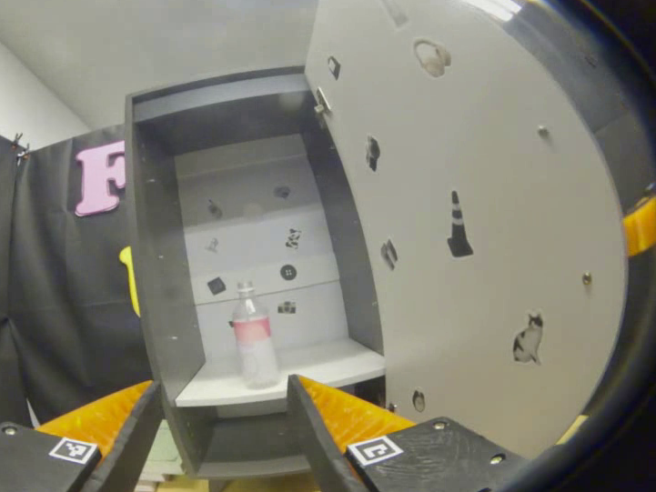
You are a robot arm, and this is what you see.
> When you look at this picture and think about how far things are from the camera, which would you say is nearer, the bottle at (254, 349) or the cabinet door at (463, 206)?
I'd say the cabinet door.
> i need the depth for the open cabinet at (154, 270)
Around 40.1 centimetres.
> Given the spot at pixel (256, 174) and the spot at pixel (80, 425), return the one farther from the camera.
The spot at pixel (256, 174) is the more distant one.
> Please verify whether the lens is less than 30 centimetres from the spot at pixel (111, 273). Yes or no?
No
> If I'm looking through this camera, how far away is the spot at pixel (461, 135)?
It's about 23.6 centimetres away.
> How far are the spot at pixel (110, 168) and the cabinet door at (463, 206) from each other?
About 108.1 centimetres.
